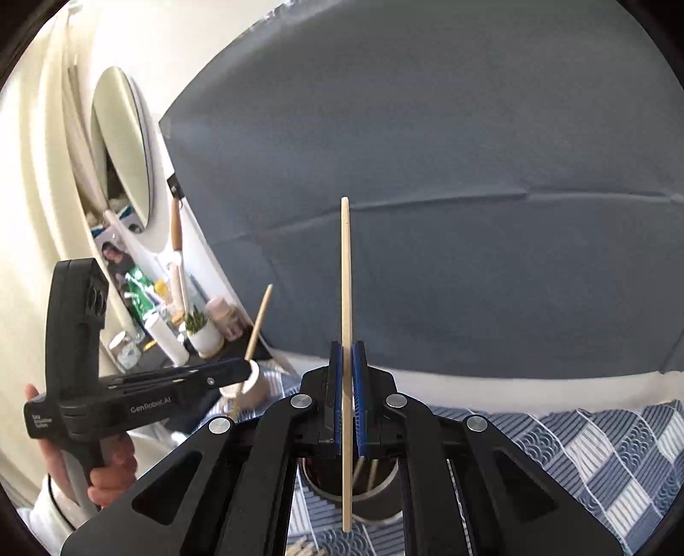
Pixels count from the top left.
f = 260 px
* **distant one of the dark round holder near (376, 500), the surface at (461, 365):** the surface at (461, 365)
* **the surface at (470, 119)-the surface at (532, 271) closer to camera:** the surface at (470, 119)
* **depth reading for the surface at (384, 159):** 26.2 cm
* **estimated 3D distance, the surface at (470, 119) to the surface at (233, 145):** 33.0 cm
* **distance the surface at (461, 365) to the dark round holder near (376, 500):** 27.2 cm
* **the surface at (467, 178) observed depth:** 23.1 cm
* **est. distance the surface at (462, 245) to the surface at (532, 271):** 9.2 cm
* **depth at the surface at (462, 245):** 27.5 cm
